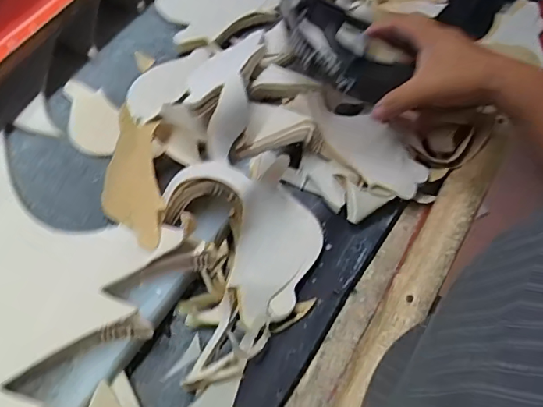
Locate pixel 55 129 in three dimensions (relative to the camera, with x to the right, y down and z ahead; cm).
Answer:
(-24.9, -8.6, 57.3)

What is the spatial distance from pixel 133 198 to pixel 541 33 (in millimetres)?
556

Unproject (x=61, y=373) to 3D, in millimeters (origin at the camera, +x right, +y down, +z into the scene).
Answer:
(-192, 156, 453)

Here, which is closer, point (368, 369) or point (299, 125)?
point (368, 369)

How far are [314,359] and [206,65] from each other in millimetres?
356

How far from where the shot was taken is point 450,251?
48.3 cm

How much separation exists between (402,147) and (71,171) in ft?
1.20

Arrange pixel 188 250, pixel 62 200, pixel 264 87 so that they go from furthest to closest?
pixel 264 87, pixel 62 200, pixel 188 250

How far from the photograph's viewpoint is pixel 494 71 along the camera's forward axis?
47.2 cm

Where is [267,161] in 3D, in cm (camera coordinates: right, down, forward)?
(-0.4, -4.5, 54.7)

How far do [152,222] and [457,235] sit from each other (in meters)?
0.29

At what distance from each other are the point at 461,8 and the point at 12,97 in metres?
0.62

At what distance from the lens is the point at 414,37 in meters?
0.51

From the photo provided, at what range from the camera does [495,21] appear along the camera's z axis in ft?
2.16

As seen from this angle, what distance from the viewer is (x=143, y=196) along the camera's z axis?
507 mm

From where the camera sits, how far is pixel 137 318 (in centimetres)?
44.9

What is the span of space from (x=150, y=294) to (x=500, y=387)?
31.2cm

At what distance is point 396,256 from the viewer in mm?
521

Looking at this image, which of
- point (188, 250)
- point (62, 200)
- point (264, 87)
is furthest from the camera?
point (264, 87)

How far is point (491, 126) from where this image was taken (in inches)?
21.42

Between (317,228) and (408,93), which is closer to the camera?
(408,93)

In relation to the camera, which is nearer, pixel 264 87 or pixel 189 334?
pixel 189 334

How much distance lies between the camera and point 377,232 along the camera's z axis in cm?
52.9
